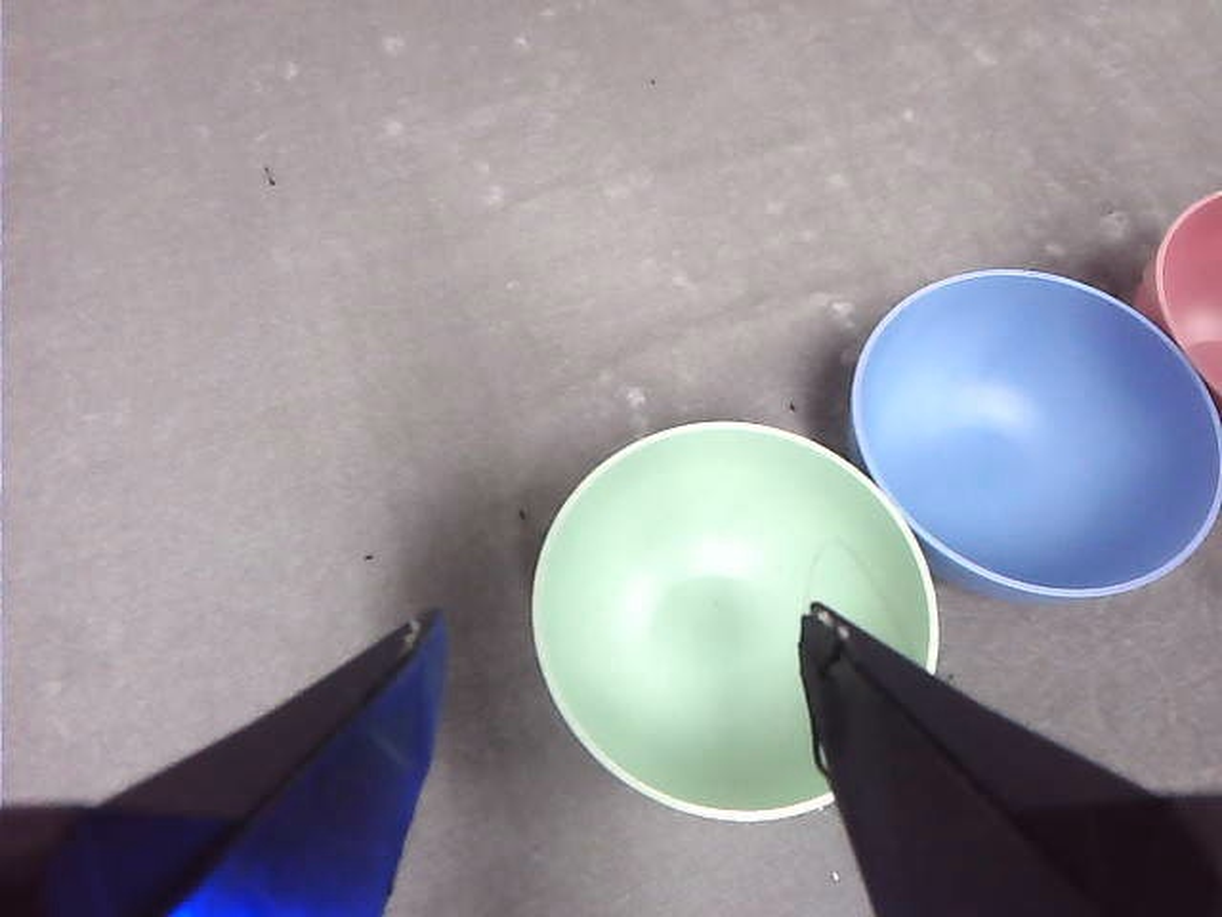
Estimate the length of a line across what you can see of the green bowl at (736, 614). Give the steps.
Real size ≈ 15.2 cm
Edge pixels: (606, 769), (847, 461)
Size in the image = √((847 - 606)² + (769 - 461)²) = 391 px
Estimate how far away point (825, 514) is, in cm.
36.8
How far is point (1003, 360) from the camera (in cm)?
42.9
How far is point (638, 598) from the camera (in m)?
0.390
